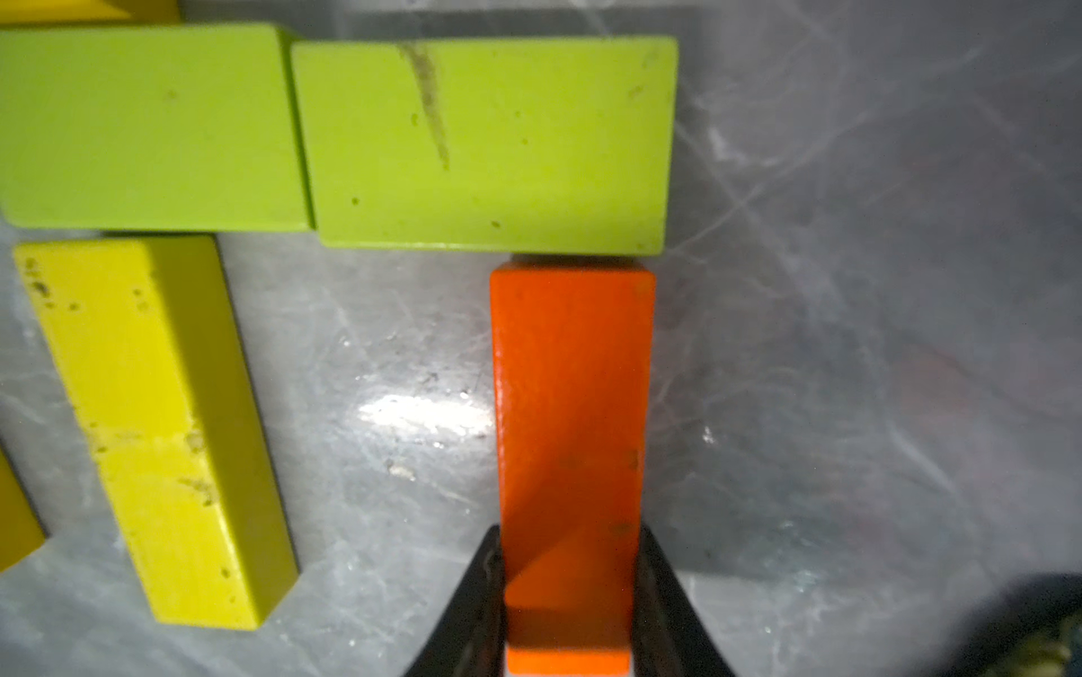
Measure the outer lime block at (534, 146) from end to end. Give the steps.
True size ≈ 6.0 cm
Endpoints: (304, 146), (672, 146)
Size in pixels = 672 - 304 = 368 px
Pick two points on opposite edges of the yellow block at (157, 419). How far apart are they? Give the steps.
True size ≈ 8.8 cm
Endpoints: (112, 239), (211, 627)
Size in pixels = √((211 - 112)² + (627 - 239)²) = 400 px
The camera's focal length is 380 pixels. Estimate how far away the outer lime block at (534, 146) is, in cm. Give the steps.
Depth = focal length · true size / size in pixels = 380 · 6.0 / 368 = 6.2 cm
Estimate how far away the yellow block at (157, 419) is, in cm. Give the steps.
Depth = focal length · true size / size in pixels = 380 · 8.8 / 400 = 8.4 cm
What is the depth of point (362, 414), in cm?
9.3
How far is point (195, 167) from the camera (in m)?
0.065
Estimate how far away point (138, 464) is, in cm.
8.3
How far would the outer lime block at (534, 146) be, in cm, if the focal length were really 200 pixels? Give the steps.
Depth = focal length · true size / size in pixels = 200 · 6.0 / 368 = 3.3 cm
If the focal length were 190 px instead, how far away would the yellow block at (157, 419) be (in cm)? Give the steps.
Depth = focal length · true size / size in pixels = 190 · 8.8 / 400 = 4.2 cm
